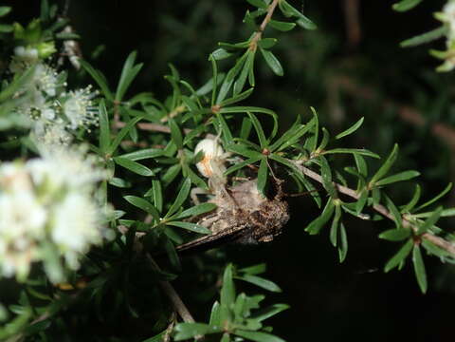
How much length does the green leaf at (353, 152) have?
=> That's around 1.1 cm.
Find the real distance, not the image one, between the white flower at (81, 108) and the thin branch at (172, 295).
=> Around 4.1 cm.
